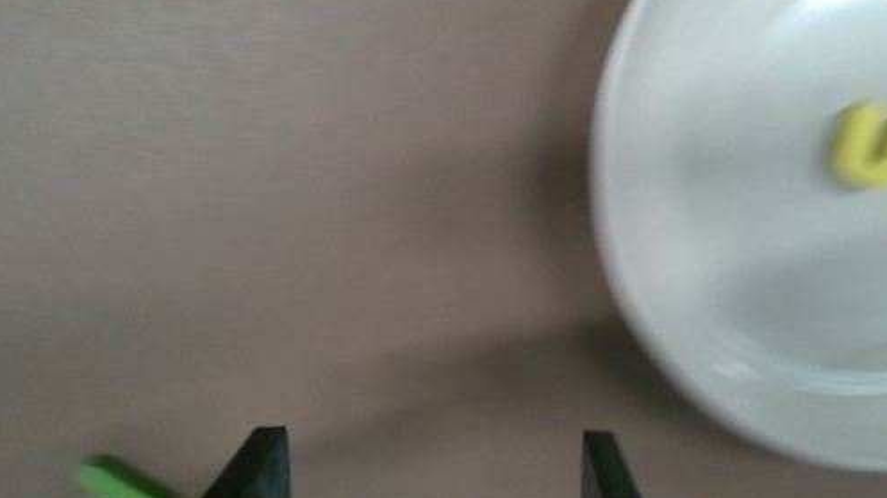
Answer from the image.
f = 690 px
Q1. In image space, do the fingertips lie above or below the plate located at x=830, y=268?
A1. below

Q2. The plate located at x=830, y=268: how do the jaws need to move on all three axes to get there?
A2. right: 12.4cm, up: 3.3cm, forward: 6.4cm

